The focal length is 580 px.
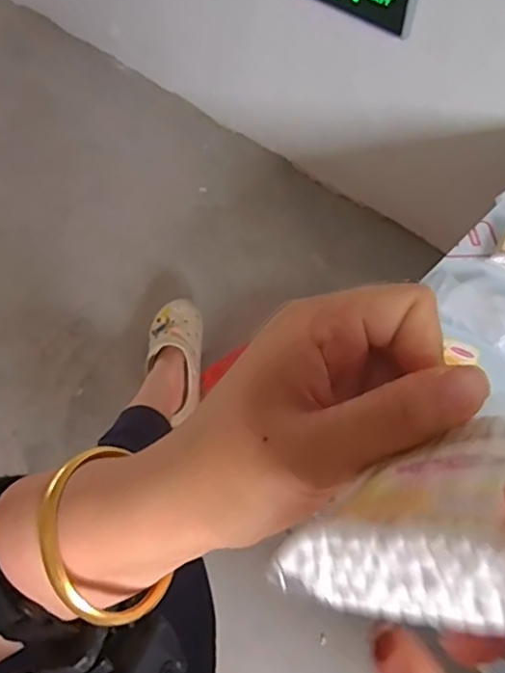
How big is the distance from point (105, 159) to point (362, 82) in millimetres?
805

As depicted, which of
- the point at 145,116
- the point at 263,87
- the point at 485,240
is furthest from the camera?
the point at 145,116

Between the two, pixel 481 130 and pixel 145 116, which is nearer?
pixel 481 130

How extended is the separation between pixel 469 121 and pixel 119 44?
1.216m

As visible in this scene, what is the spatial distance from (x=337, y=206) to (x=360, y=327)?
1466 millimetres

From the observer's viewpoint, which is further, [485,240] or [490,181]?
[490,181]

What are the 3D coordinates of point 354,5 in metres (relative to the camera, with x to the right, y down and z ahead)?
(0.215, -0.699, 1.187)

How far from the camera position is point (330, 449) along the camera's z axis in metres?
0.172

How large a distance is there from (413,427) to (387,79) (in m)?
1.299

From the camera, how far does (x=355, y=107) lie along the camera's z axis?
140.0 centimetres

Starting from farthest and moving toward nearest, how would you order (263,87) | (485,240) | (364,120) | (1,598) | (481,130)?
(263,87)
(364,120)
(481,130)
(485,240)
(1,598)

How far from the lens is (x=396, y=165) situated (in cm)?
142.1

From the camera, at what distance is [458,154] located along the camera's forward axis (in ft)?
4.243

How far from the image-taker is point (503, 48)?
1089mm

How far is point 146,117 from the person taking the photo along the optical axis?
1.764 meters

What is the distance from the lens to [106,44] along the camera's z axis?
1885 millimetres

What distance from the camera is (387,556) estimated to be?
125mm

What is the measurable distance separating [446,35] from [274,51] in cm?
49.9

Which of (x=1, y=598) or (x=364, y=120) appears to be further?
(x=364, y=120)

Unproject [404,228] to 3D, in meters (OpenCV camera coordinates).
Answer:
(0.401, -0.284, 1.507)

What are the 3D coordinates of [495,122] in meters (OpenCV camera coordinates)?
(0.515, -0.452, 1.197)

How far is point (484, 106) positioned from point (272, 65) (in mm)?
582

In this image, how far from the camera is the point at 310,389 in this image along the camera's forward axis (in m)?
0.187
